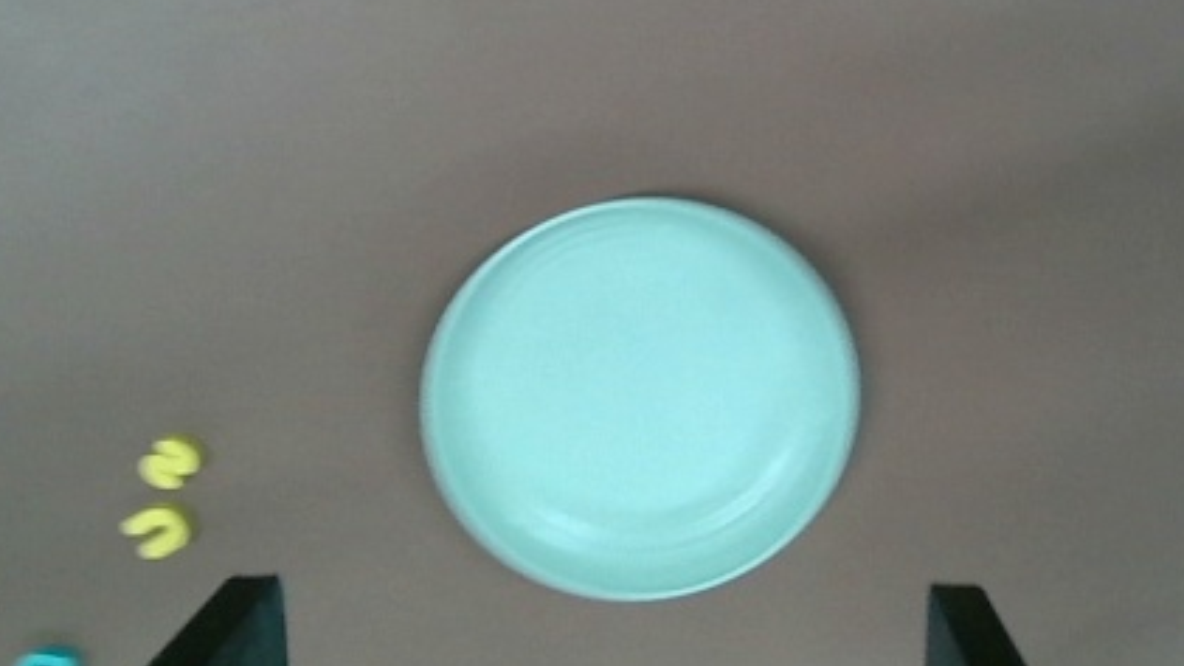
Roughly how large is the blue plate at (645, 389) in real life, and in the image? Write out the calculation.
Actual size ≈ 20.2 cm
Edges: (444, 497), (834, 302)
Size in pixels = sqrt((834 - 444)^2 + (497 - 302)^2) = 436 px
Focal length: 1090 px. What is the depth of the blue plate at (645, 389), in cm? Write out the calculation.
Depth = focal length * actual size / size in pixels = 1090 * 20.2 / 436 = 50.5 cm
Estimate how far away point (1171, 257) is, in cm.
52.8
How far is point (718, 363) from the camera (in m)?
0.524
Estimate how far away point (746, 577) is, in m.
0.557
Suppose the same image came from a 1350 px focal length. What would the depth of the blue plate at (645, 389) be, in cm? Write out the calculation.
Depth = focal length * actual size / size in pixels = 1350 * 20.2 / 436 = 62.5 cm
